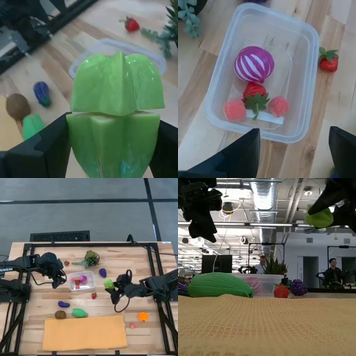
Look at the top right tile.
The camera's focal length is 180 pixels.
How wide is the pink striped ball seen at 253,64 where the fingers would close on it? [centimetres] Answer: 4.8cm.
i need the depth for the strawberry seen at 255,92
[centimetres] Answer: 23.3cm.
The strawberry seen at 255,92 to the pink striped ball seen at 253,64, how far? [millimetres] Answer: 35mm.
